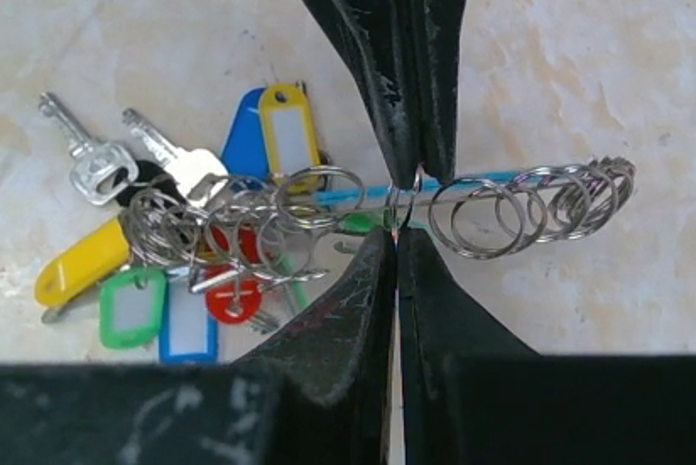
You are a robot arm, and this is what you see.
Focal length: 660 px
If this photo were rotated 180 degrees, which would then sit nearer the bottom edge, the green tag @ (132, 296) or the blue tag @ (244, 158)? the blue tag
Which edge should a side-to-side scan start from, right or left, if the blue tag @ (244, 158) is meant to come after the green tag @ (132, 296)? left
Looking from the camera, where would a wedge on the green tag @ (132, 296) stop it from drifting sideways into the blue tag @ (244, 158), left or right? right
